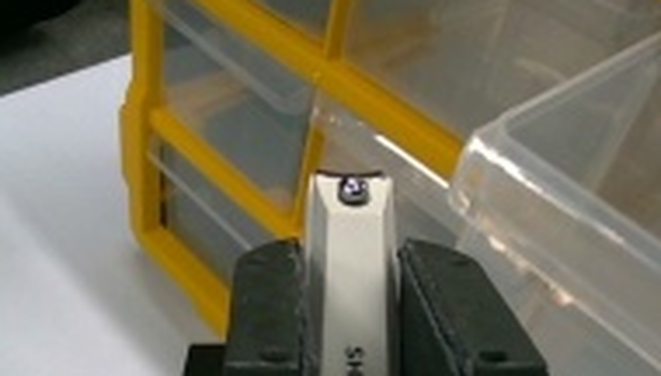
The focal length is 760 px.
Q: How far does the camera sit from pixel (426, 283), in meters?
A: 0.086
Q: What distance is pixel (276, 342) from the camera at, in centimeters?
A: 7.5
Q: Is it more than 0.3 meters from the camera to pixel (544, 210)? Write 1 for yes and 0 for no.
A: 0
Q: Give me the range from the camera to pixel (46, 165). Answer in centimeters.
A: 55.9
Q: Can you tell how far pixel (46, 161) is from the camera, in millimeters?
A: 564
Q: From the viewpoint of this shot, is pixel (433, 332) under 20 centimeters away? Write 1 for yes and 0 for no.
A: 1
